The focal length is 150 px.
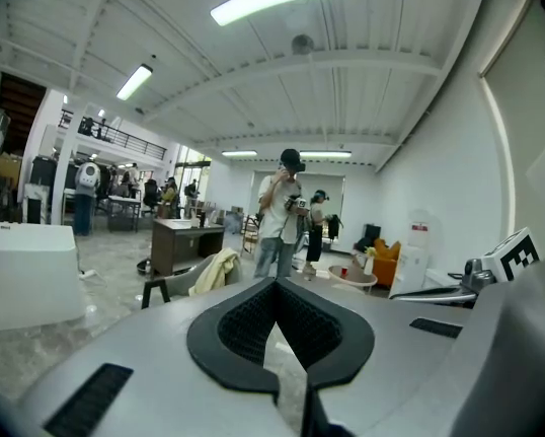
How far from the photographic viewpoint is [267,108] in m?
2.278

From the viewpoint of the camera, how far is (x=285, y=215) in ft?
4.382

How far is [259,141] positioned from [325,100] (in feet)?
6.128

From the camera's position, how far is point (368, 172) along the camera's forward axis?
4.024 meters

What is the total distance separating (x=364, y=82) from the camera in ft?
4.344

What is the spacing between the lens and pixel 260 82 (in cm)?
166.8

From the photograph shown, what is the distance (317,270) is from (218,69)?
3.697m

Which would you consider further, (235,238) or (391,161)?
(235,238)

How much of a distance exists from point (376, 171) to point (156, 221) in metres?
5.121

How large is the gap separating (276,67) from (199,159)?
14.664 ft

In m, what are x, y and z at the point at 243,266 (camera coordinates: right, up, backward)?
(-0.496, -0.830, -2.595)

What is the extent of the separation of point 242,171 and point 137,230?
364.4 cm

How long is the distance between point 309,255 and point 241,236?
2.764 metres

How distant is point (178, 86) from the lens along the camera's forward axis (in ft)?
5.650

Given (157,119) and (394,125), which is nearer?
(394,125)

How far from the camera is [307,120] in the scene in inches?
96.30

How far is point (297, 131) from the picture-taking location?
2.908 meters

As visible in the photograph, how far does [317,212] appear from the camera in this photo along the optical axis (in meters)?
2.520

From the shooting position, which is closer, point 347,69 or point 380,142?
point 347,69

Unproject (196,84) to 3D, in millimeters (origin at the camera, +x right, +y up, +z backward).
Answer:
(-1201, 2054, -1715)

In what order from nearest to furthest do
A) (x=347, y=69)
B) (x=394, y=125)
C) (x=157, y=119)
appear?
(x=347, y=69) → (x=394, y=125) → (x=157, y=119)

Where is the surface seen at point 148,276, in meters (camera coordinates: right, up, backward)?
(-1.488, -0.731, -1.517)

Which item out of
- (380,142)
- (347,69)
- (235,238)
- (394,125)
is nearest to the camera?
(347,69)
